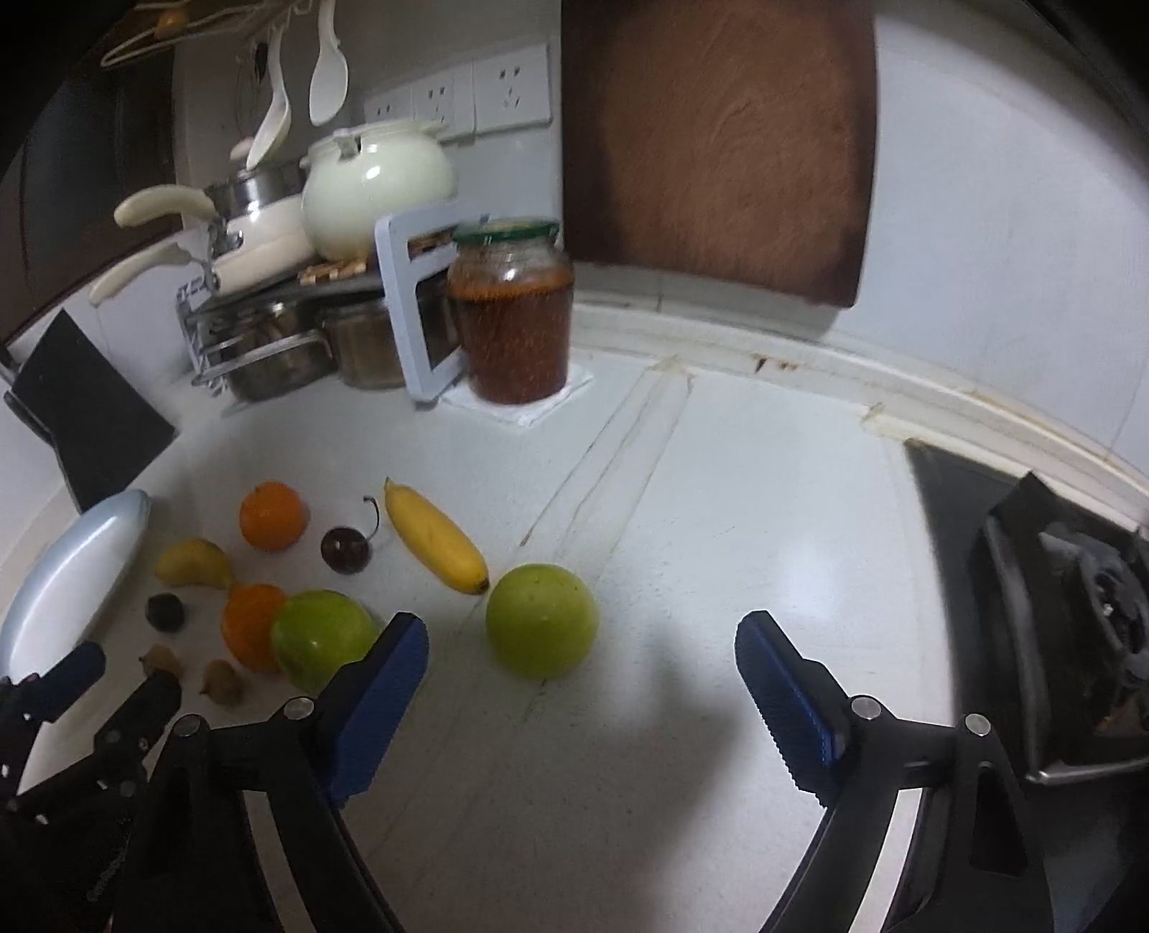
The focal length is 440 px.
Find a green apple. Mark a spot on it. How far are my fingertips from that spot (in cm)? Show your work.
Where the fingertips would meet: at (584, 615), depth ≈ 12.9 cm
Green apple: at (540, 610), depth ≈ 16.7 cm
Ahead = object depth - fingertip depth = 16.7 - 12.9 = 3.8 cm
Right of the fingertips ≈ -1.7 cm
Down from the fingertips ≈ 0.9 cm
Straight-line distance = √(ahead² + right² + down²) = √(3.8² + (-1.7)² + 0.9²) = 4.3 cm
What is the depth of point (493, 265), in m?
0.286
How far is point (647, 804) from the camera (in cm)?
14.1
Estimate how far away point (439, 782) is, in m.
0.147
